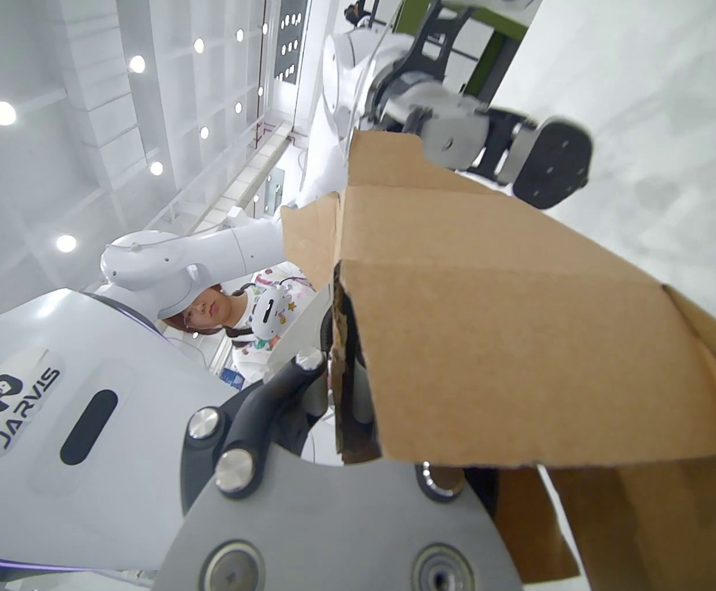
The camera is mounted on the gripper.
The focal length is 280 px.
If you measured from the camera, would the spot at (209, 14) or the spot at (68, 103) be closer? I'd say the spot at (68, 103).
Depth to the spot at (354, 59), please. I'd estimate 24.1 cm.
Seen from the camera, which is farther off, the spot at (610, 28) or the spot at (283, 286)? The spot at (283, 286) is the more distant one.
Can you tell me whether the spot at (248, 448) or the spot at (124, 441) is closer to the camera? Going with the spot at (248, 448).
